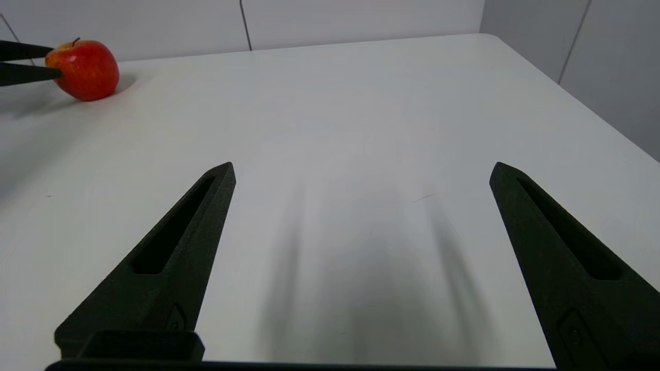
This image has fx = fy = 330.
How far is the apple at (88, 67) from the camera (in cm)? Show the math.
Actual span ≈ 7.6 cm
Edges: (59, 85), (111, 54)
Span in pixels = sqrt((111 - 59)^2 + (85 - 54)^2) = 61 px
Distance = focal length * actual span / span in pixels = 330 * 7.6 / 61 = 41.1 cm
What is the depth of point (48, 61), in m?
0.416
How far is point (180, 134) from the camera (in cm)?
37.6
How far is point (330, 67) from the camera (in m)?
0.489
